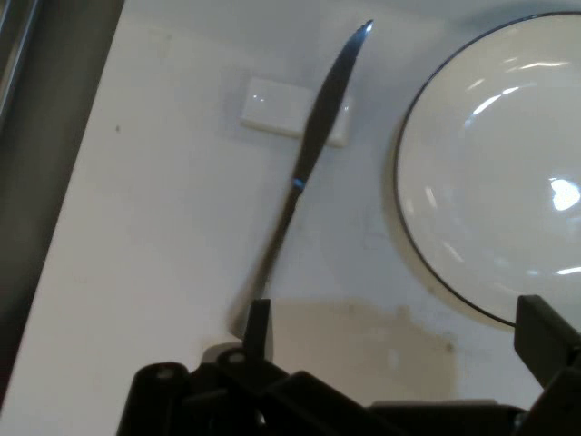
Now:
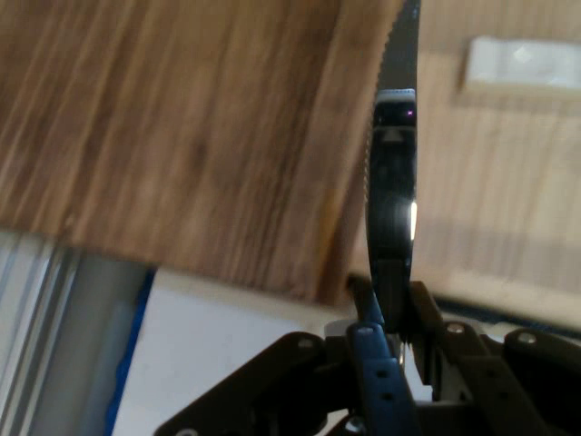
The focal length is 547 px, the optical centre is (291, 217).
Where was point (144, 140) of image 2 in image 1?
out of view
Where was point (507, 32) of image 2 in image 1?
out of view
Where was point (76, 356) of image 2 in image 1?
out of view
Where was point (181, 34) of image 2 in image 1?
out of view
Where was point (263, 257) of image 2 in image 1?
out of view
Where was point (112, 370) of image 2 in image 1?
out of view
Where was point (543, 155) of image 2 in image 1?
out of view
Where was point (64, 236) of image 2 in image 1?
out of view
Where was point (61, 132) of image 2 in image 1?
out of view
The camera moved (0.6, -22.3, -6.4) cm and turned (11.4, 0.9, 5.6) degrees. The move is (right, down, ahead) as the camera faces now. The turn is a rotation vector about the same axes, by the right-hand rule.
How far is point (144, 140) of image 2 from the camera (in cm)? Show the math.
Match in image 1: out of view, so can't triangulate
Estimated depth ~ 41.6 cm
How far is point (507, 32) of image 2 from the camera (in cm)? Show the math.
Match in image 1: out of view, so can't triangulate
Estimated depth ~ 48.6 cm
